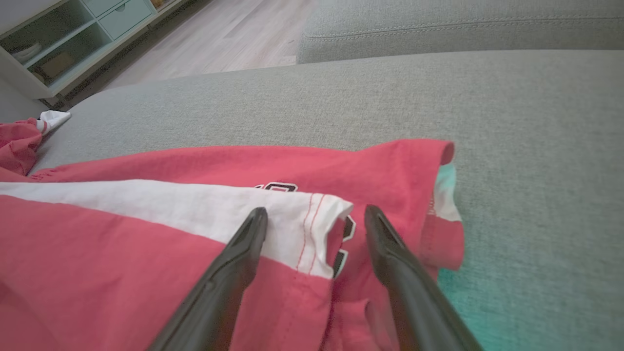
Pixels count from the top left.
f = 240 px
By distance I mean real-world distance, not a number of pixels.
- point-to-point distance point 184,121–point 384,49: 31 centimeters
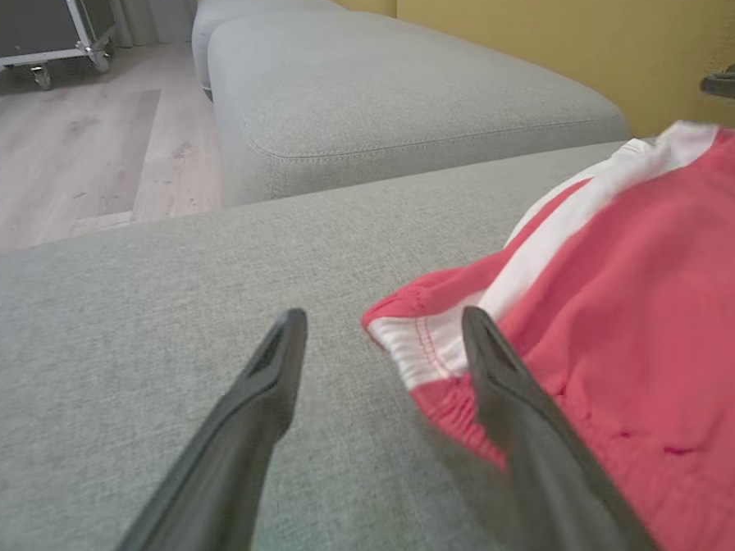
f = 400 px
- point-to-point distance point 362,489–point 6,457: 11 centimeters
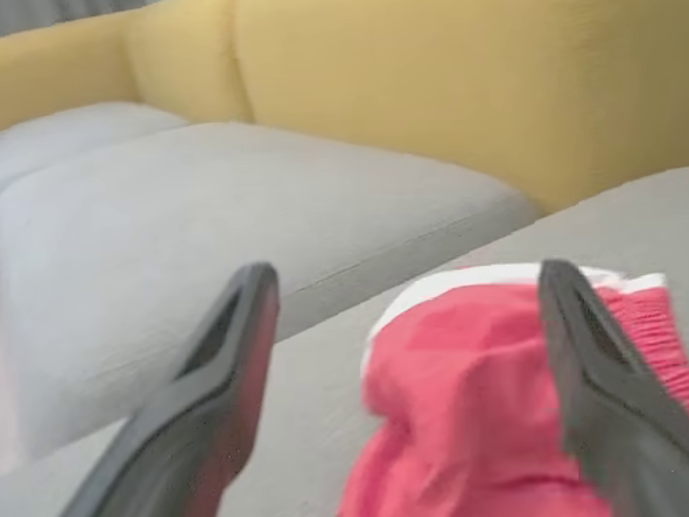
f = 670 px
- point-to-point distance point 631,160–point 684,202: 25 centimeters
